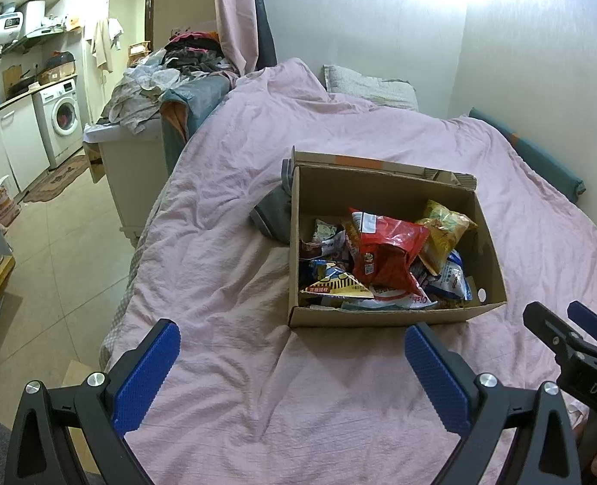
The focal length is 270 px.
The direct distance between the yellow-black packet at (336, 284) and pixel (468, 61) works out to 2022 mm.
As the crow flies, the clothes-heaped cabinet at (134, 143) to the grey checked cloth at (275, 210) is 589 mm.
In this image, the depth of the yellow bag at (443, 231) is roughly 301 mm.
Measured from the camera, the crumpled red bag at (388, 250) is 271 mm away.
Seen from the camera, the yellow-black packet at (336, 284) lies at a depth of 262 mm.
The distance from the camera to pixel (447, 111) comes out to 1603 mm.
